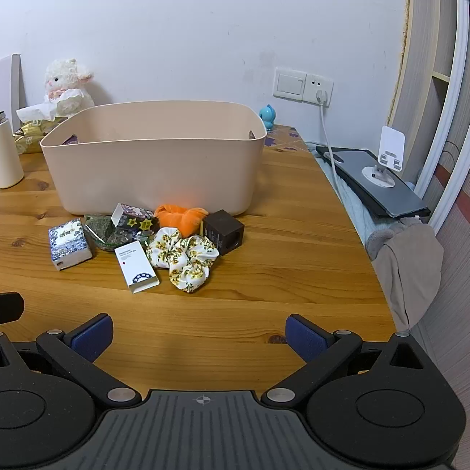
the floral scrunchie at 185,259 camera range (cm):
28.1
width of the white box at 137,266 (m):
0.031
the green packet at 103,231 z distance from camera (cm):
30.9
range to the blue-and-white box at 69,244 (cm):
29.7
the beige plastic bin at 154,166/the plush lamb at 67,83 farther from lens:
plush lamb
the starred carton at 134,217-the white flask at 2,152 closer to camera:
starred carton
